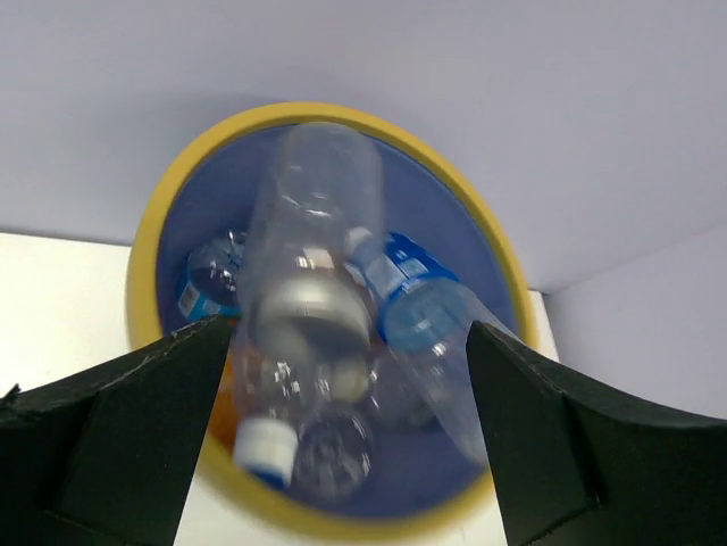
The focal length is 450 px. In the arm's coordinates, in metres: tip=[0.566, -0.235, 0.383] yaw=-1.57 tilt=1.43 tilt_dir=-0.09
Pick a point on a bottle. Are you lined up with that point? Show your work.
Bottle: at (208, 284)
Where the gripper would land, going straight down: (250, 393)
Offset right in the picture ~ -0.018 m
Offset up in the picture ~ 0.090 m
Picture right, in the arm's axes = (cos(yaw), sin(yaw)) = (cos(-1.57), sin(-1.57)) = (0.001, -1.000)
Picture up, in the arm's axes = (-sin(yaw), cos(yaw)) = (1.000, 0.001)
Move = offset right * picture right + offset up * picture up = -0.018 * (0.001, -1.000) + 0.090 * (1.000, 0.001) = (0.090, 0.018) m
Goal = tip + move = (0.566, -0.235) + (0.090, 0.018) = (0.656, -0.217) m
Distance to move = sqrt(0.090**2 + 0.018**2) = 0.092 m
Lined up (within 0.02 m)? 0.092 >= 0.02, so no
